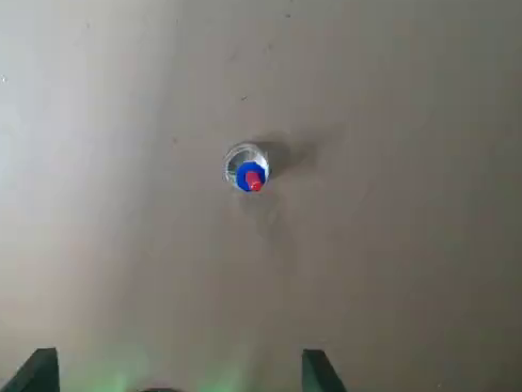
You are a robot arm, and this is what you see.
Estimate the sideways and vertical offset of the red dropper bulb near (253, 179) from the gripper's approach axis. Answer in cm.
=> right by 6.2 centimeters / up by 5.0 centimeters
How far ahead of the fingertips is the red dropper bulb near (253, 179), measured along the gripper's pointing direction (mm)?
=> approx. 334 millimeters
